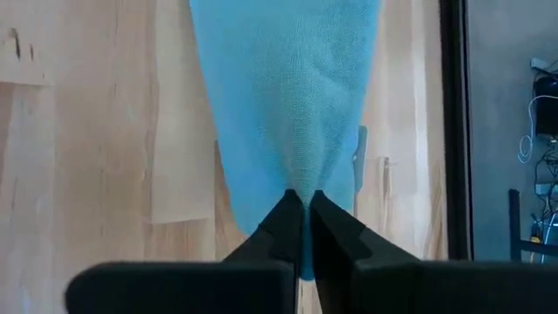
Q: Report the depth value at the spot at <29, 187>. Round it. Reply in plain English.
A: 14 centimeters.
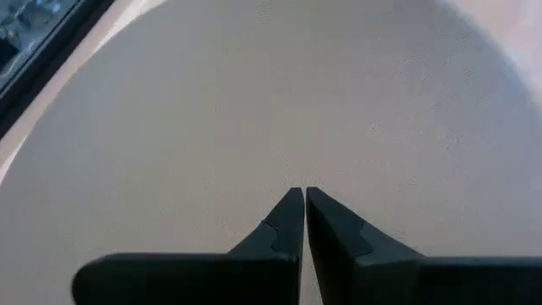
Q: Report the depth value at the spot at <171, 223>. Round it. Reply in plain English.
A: 17 centimeters.
